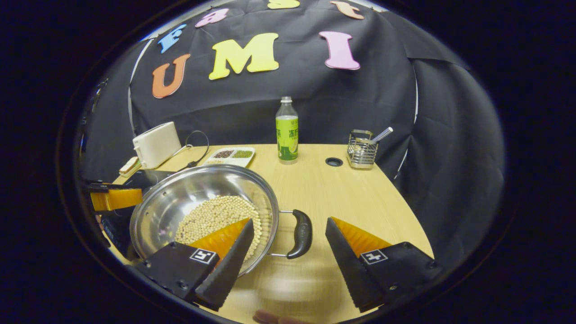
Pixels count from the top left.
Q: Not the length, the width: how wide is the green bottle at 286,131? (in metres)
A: ~0.062 metres.
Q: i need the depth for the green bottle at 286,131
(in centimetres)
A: ~38.2 centimetres.
